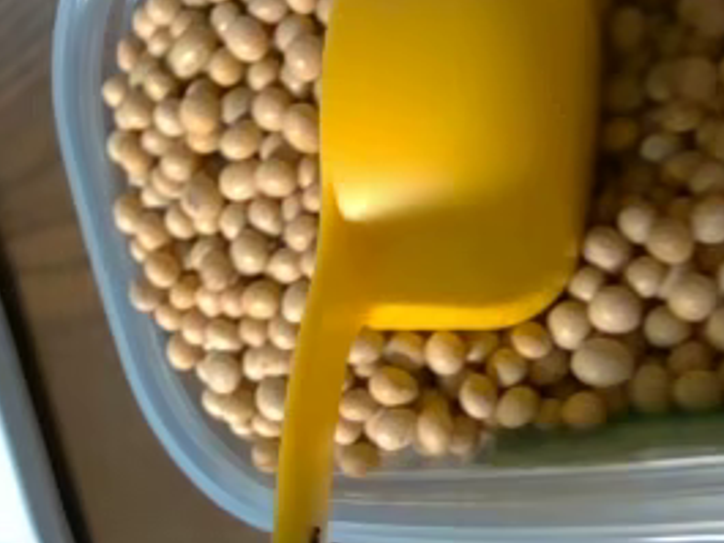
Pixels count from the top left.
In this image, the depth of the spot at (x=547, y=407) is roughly 13.5 cm.
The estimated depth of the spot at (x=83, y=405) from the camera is 30.4 cm.
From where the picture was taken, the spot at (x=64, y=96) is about 16.2 cm away.
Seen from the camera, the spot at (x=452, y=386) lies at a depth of 14.0 cm.
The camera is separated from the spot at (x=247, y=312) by 15.0 cm.
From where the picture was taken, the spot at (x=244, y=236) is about 15.1 cm away.
